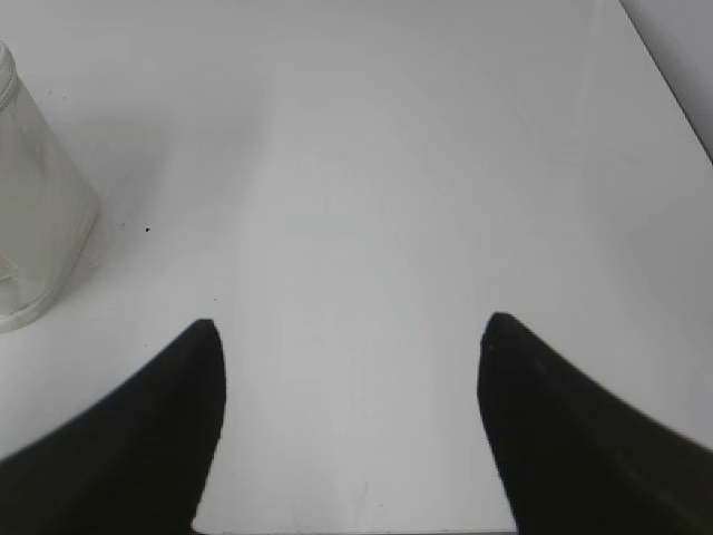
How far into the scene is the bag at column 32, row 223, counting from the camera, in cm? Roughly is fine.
34 cm
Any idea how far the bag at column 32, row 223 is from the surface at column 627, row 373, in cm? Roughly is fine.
38 cm
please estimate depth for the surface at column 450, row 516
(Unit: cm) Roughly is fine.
30 cm
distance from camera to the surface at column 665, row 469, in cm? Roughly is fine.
7 cm
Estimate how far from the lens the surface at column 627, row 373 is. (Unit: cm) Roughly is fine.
34 cm
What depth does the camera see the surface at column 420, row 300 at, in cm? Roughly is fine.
37 cm
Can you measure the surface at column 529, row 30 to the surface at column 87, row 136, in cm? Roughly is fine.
42 cm
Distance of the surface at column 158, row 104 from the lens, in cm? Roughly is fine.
49 cm
